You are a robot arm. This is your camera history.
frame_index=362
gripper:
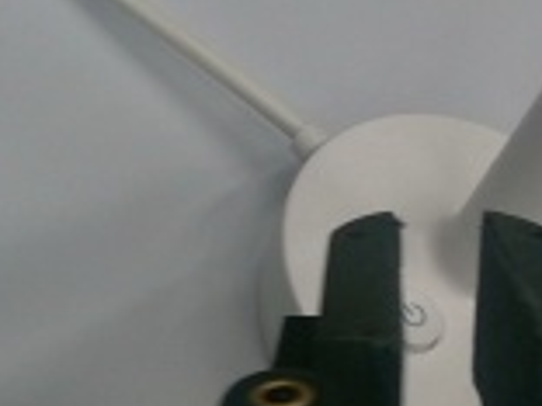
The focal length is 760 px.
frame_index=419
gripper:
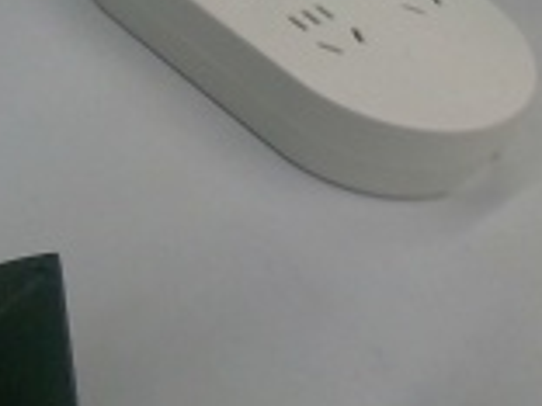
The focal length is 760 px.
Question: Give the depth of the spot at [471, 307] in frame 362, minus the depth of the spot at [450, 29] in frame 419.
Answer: -7.9 cm

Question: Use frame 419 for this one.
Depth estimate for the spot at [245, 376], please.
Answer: approximately 18.5 cm

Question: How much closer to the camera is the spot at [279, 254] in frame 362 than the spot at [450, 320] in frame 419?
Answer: 2.9 cm

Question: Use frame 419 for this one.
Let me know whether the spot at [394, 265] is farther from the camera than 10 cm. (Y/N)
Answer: Y

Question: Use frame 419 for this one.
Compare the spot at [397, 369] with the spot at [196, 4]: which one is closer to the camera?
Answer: the spot at [397, 369]

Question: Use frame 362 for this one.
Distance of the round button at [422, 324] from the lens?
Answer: approximately 16.8 cm

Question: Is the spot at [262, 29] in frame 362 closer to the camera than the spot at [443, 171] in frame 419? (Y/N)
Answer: N

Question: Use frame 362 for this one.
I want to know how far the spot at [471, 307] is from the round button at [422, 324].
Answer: approximately 1.5 cm

